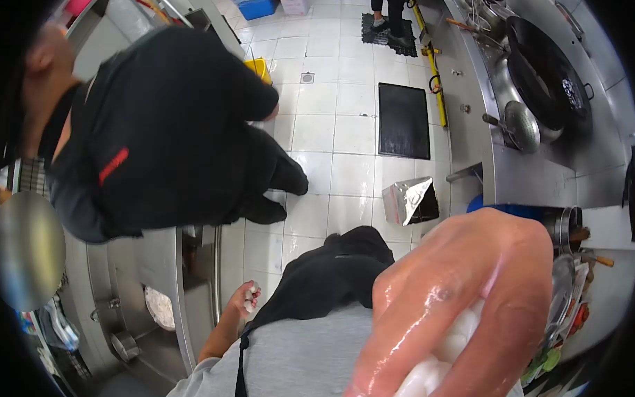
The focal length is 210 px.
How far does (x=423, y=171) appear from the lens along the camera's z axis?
4.496 ft

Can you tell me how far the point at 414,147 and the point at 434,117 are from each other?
0.318 m

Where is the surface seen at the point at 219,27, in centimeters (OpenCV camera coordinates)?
(-68.4, -117.0, 100.2)

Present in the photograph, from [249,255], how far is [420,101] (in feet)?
5.654

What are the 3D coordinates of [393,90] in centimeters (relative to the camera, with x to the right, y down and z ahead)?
(59.4, -84.0, 143.8)

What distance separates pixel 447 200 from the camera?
1.350 meters

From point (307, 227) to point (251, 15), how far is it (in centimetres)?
208.0

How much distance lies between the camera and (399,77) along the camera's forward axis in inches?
56.00

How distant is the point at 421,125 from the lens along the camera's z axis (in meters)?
1.382

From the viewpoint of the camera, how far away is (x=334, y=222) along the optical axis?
1.389 m

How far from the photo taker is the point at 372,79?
1454 mm

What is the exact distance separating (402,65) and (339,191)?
118.0 cm

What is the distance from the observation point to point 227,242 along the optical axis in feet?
4.799

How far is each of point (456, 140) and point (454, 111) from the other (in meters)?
0.163

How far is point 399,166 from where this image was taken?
1.384 m

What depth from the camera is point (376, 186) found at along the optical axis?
1403 millimetres

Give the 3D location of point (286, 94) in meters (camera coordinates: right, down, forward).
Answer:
(-0.248, -0.815, 1.533)

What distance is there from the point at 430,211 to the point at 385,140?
62.8 centimetres
